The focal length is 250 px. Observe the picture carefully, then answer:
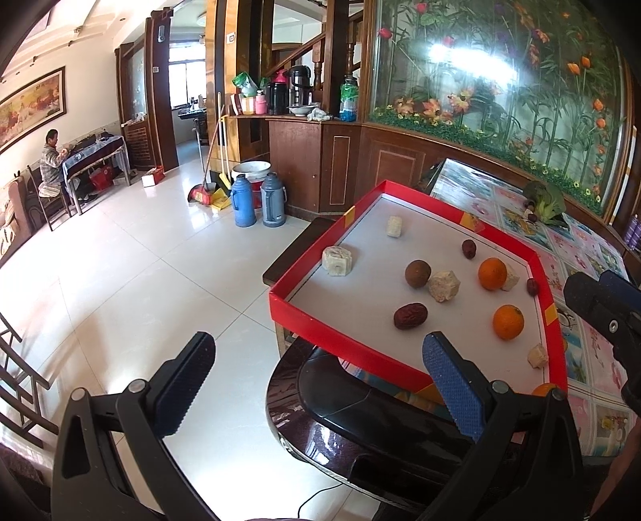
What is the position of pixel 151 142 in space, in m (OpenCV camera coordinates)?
(-2.291, -1.671, 2.504)

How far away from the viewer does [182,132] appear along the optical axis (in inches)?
127.57

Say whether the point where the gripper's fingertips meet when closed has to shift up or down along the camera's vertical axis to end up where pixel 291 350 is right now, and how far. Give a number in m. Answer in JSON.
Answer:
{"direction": "down", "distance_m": 0.035}

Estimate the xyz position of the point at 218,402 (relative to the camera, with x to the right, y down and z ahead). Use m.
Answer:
(-0.379, 0.529, 0.777)

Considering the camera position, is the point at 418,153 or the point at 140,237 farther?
the point at 140,237

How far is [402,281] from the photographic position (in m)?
0.218

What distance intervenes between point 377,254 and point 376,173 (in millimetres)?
1372

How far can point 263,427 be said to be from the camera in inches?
28.57

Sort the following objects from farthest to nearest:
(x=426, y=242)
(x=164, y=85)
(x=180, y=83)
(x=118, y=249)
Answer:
1. (x=180, y=83)
2. (x=164, y=85)
3. (x=118, y=249)
4. (x=426, y=242)

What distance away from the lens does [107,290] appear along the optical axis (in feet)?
3.690

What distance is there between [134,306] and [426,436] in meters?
1.444

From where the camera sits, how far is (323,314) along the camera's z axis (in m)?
0.185

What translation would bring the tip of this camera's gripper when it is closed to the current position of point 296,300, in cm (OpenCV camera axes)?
(-1.7, -0.6, 6.2)

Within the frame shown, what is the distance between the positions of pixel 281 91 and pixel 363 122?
22.75 inches

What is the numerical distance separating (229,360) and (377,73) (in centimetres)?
172.5

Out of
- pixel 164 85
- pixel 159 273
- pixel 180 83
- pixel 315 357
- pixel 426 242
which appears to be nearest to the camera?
pixel 315 357

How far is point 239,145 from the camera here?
1759 mm

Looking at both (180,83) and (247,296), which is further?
(180,83)

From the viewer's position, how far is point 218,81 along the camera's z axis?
4.798ft

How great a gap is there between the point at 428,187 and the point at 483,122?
1.127m

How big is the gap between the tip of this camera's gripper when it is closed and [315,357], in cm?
4.7

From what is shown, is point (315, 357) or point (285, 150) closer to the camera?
point (315, 357)

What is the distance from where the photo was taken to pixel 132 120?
8.435ft

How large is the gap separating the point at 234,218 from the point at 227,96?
3.225 ft

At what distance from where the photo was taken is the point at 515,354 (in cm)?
15.9

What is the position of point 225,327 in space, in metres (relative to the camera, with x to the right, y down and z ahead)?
(-0.425, 0.289, 1.051)

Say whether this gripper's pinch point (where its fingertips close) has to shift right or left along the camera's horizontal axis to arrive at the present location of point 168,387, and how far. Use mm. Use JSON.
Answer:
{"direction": "left", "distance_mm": 48}
